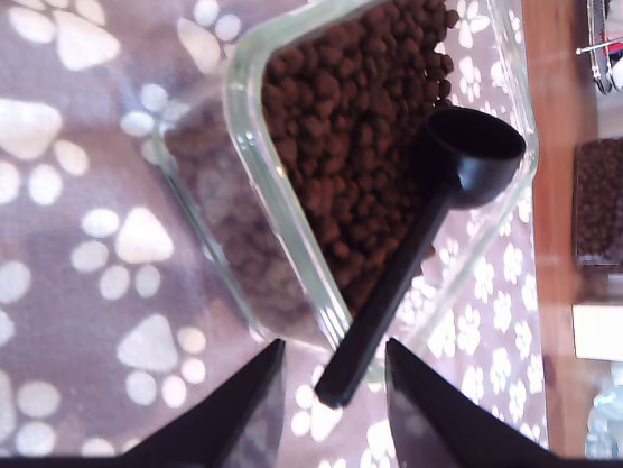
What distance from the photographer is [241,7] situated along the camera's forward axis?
0.206 m

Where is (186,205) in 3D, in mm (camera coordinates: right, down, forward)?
(-44, -10, 180)

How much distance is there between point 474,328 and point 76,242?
27.0 cm

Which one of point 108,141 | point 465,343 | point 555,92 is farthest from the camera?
point 555,92

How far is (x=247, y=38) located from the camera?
5.25 inches

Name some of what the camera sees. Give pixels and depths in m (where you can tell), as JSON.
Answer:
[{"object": "small black plastic measuring spoon", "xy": [434, 217], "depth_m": 0.180}, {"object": "clear rectangular glass dish", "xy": [254, 173]}]

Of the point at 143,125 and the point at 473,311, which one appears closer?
the point at 143,125

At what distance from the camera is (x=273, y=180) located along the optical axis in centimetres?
13.1

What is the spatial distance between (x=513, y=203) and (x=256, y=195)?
0.158m

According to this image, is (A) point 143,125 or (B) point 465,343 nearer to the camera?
(A) point 143,125

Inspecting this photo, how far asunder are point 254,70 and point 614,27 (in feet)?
1.797

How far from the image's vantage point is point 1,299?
14.0cm

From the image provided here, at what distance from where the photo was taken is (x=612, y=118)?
0.599 m

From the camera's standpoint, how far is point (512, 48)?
252mm

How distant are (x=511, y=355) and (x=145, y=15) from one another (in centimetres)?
34.1

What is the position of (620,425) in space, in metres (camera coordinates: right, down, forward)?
(0.316, 0.196, 0.506)

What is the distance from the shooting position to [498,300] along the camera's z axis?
1.228 ft

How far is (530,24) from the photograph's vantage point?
0.454 m
